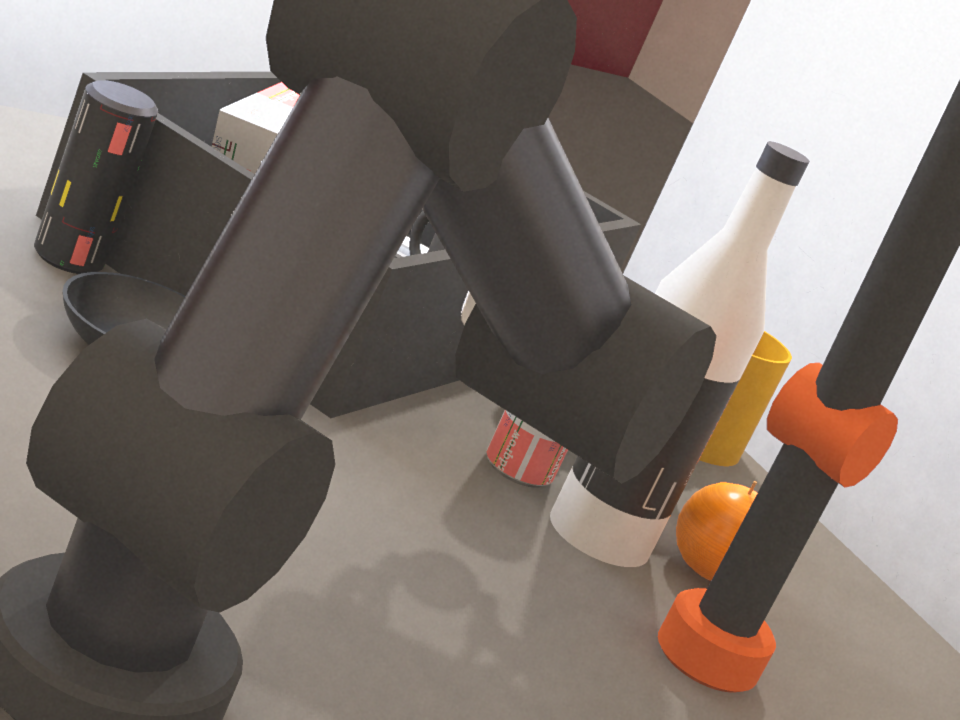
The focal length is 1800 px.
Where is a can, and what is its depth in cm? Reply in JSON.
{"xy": [95, 177], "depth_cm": 126.9}
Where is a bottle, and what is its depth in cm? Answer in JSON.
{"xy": [738, 324], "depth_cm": 116.3}
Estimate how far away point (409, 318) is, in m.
1.276
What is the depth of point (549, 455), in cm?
127.3
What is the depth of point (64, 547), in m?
0.982
